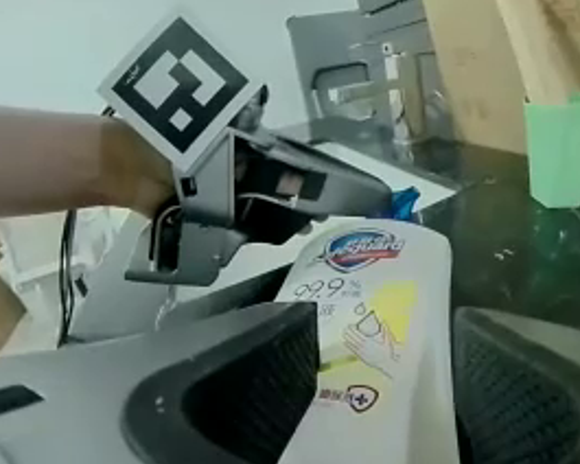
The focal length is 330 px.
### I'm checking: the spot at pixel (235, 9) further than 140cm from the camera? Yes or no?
Yes.

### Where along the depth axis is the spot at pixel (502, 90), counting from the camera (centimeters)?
Looks like 31.2cm.

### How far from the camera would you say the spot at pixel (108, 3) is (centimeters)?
190.8cm, roughly.

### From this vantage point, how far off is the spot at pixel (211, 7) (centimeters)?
Its depth is about 204.5cm.

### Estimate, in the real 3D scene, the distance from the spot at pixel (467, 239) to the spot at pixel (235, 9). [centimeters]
It comes to 248.0cm.

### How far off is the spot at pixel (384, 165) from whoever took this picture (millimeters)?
The depth is 474mm.

